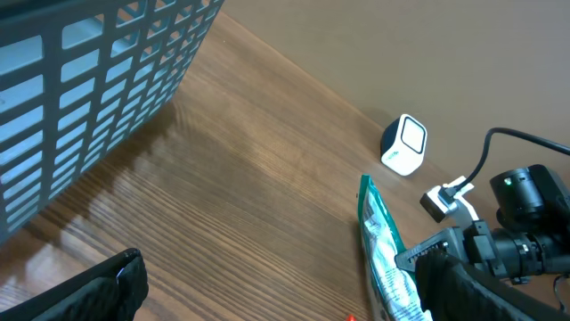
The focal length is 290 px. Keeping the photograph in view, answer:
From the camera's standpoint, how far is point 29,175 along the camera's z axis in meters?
0.212

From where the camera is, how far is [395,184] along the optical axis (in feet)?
2.196

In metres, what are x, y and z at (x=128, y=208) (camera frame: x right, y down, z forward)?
(-0.184, 0.055, 0.334)

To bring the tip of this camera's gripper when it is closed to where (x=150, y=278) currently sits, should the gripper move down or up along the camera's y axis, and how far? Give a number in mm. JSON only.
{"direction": "down", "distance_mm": 92}

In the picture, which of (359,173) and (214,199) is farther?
(359,173)

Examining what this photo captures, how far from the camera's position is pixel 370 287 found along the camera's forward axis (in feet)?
1.497

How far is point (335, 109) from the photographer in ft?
2.353

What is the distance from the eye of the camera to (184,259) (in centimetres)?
33.4

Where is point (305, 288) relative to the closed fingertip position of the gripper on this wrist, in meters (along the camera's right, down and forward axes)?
(0.028, 0.141, 0.301)

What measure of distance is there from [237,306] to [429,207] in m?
0.285

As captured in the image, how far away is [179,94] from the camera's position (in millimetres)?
476

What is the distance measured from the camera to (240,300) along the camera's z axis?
1.119 ft

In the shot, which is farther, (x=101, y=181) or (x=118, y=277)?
(x=101, y=181)

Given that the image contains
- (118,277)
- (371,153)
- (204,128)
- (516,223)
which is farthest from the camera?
(371,153)

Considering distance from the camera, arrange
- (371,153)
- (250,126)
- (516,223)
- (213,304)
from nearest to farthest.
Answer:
(213,304) → (516,223) → (250,126) → (371,153)

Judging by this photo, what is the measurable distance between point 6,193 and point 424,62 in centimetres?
74.3

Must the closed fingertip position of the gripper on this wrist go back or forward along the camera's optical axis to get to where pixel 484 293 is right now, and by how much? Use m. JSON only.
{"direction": "back", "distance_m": 0.027}

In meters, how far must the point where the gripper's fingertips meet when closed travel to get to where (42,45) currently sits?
0.154

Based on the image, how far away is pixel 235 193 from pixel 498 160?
75.3cm

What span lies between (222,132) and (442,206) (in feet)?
1.133

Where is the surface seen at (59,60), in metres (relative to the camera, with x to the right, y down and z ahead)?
(-0.121, -0.054, 0.153)

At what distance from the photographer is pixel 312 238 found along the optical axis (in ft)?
1.478

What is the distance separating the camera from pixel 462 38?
2.026ft

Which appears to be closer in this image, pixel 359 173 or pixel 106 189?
pixel 106 189

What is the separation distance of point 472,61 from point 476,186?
15.67 inches

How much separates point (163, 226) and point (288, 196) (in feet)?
0.656

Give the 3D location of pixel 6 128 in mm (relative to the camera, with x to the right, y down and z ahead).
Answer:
(-148, -17, 151)
